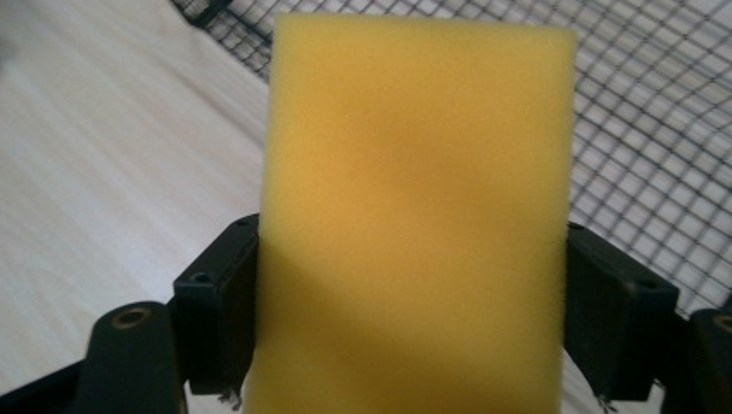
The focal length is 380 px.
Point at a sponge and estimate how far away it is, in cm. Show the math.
Pixel: (415, 214)
Opposite edges: (260, 212), (566, 225)
Apparent span = √((566 − 260)² + (225 − 212)²) = 306 px
Actual span ≈ 6.7 cm
Depth = focal length × actual span / apparent span = 380 × 6.7 / 306 = 8.3 cm
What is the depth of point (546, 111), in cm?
8.1
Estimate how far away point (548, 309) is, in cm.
8.2
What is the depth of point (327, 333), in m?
0.081
